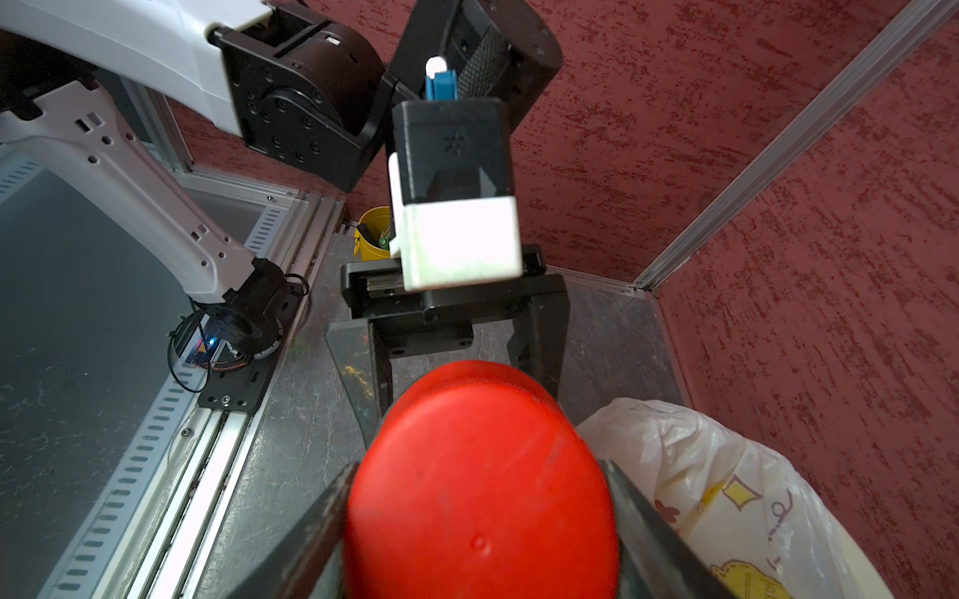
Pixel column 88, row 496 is 0in above the table.
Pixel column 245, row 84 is 16in above the table.
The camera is 20in above the table.
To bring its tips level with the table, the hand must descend 16in.
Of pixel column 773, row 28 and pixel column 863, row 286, pixel column 773, row 28 is higher.
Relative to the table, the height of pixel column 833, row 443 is 7in.
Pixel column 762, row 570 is 10in above the table.
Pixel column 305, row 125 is 16in above the table.
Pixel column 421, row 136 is 18in above the table.
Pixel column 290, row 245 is 0in above the table.
